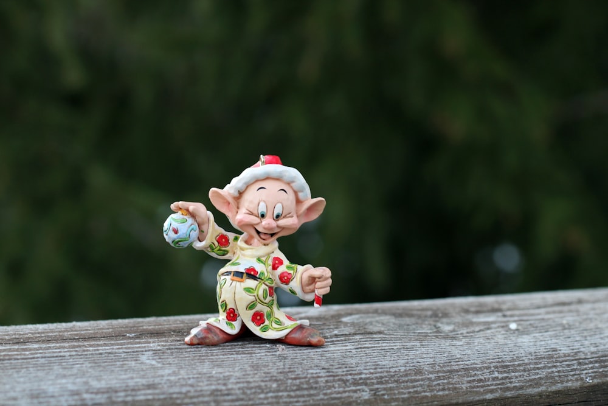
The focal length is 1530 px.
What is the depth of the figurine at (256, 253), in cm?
70.1
